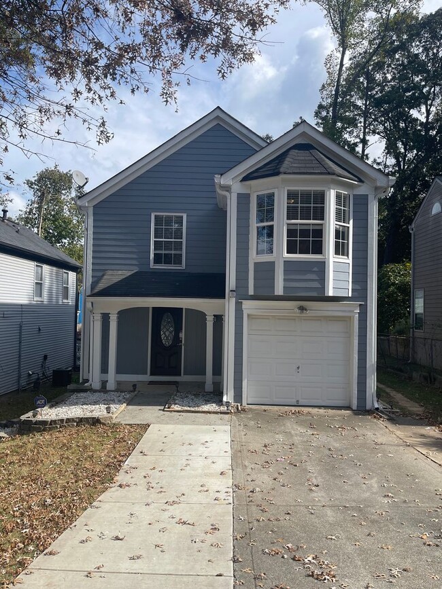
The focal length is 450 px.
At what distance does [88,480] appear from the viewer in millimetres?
6086

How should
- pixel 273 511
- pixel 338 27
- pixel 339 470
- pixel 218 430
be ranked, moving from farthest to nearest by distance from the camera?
pixel 338 27, pixel 218 430, pixel 339 470, pixel 273 511

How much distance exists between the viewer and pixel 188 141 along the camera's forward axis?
1324 cm

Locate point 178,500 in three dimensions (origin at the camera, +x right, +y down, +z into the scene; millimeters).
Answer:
(-515, 2497, 5477)

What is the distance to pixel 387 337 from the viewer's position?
21.8 m

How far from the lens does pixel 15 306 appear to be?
586 inches

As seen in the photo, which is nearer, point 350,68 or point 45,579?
point 45,579

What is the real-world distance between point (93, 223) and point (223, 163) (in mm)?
4193

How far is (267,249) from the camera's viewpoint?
10.5m

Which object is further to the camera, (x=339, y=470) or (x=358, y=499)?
(x=339, y=470)

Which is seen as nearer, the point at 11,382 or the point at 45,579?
the point at 45,579

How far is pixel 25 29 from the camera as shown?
629cm

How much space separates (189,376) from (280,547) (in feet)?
29.6

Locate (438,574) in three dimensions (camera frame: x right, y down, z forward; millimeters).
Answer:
(1922, 2479, 3998)

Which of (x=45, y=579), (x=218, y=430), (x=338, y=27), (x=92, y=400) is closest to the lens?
(x=45, y=579)

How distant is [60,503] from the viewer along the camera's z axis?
535cm

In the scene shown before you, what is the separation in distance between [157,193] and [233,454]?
27.3 ft

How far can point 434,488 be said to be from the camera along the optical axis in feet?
19.8

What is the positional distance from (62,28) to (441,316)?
1571 cm

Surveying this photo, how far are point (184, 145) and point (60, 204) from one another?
27966 millimetres

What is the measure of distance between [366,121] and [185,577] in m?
31.1

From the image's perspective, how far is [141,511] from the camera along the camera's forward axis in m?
5.12

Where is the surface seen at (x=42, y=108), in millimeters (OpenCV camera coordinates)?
(-2559, -2671, 6477)
